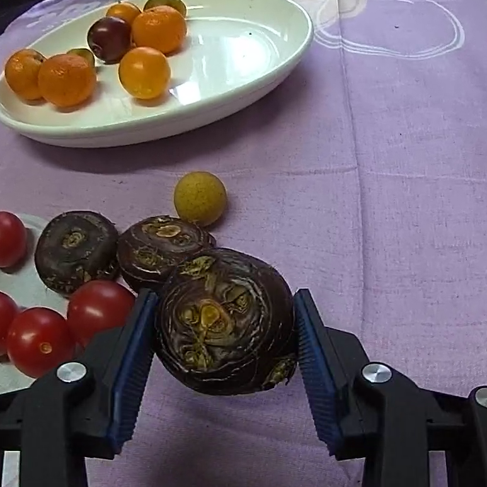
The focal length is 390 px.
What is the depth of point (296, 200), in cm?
19.1
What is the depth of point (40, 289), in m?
0.172
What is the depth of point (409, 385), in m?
0.069
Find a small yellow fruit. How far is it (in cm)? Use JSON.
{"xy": [200, 194], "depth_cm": 17.6}
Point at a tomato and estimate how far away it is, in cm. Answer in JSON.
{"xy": [103, 305], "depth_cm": 13.4}
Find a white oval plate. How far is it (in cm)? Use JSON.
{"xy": [246, 40], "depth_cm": 31.0}
